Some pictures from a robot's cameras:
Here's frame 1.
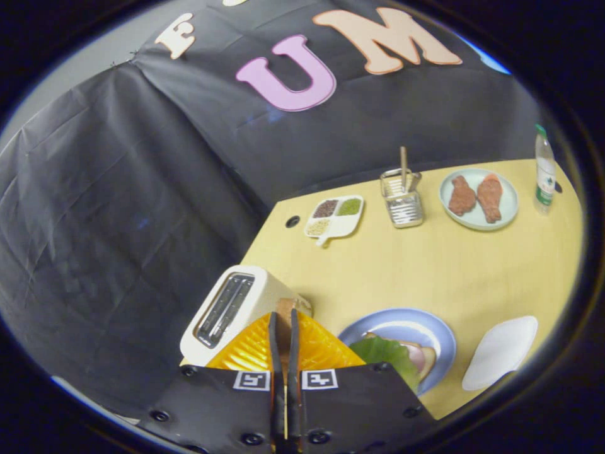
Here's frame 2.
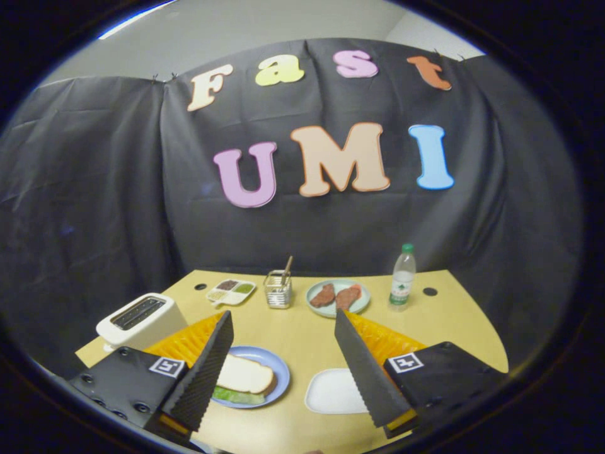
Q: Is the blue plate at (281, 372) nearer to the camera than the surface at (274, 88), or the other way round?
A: the blue plate at (281, 372)
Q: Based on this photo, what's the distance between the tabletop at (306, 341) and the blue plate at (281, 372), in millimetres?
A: approximately 139 mm
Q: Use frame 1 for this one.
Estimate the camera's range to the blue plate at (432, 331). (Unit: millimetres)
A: approximately 228 mm
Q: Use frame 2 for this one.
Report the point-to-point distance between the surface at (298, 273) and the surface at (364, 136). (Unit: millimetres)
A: approximately 733 mm
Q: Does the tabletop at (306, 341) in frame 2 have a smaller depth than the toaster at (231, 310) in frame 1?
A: no
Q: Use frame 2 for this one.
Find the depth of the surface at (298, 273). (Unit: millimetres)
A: approximately 930 mm
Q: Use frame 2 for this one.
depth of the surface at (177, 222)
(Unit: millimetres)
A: approximately 967 mm
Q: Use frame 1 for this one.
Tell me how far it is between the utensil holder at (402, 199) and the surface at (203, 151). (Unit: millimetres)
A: approximately 818 mm
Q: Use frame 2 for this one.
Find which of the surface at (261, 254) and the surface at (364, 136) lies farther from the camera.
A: the surface at (261, 254)
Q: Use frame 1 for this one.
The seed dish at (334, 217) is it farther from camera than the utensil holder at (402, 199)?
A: yes
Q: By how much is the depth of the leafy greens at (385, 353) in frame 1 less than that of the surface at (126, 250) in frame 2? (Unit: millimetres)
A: 485 mm
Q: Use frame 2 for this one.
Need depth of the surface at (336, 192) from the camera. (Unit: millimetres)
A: approximately 786 mm
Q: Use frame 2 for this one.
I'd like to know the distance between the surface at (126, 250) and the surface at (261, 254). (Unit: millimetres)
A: approximately 680 mm
